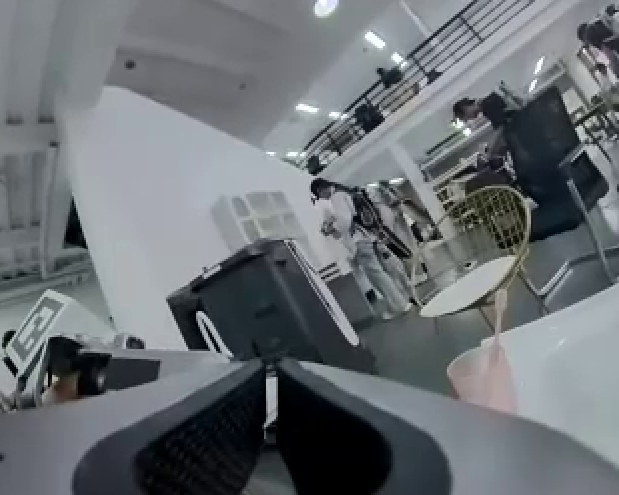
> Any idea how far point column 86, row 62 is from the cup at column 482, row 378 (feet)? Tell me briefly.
Approximately 6.6ft.
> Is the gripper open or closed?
The gripper looks closed or nearly closed, with its two dark fingers close together.
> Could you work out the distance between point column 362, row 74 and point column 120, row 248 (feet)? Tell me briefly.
About 19.1ft.
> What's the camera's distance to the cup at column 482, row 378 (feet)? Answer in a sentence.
It's 1.1ft away.
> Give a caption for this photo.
A tilted gripper view of a bright indoor workspace with people, chairs and a pink cup on a white surface.
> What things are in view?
In view are a pink cup, a gold wire chair, a black chair, a large dark case, white shelves, people, a railing and ceiling lights.
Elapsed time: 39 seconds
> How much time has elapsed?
39 seconds
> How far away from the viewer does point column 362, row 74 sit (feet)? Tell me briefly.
18.1ft, roughly.
